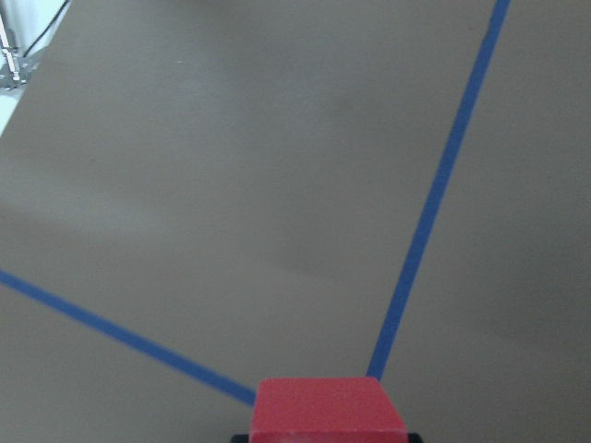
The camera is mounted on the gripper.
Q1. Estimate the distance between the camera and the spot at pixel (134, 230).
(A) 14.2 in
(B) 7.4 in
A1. (A) 14.2 in

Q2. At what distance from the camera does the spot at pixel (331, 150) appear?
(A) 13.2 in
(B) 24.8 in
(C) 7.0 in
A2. (A) 13.2 in

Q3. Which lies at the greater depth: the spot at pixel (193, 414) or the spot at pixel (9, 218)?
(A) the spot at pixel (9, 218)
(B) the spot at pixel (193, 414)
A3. (A) the spot at pixel (9, 218)

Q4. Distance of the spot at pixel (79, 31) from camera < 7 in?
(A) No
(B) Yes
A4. (A) No

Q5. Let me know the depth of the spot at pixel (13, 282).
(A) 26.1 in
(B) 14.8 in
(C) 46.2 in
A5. (B) 14.8 in

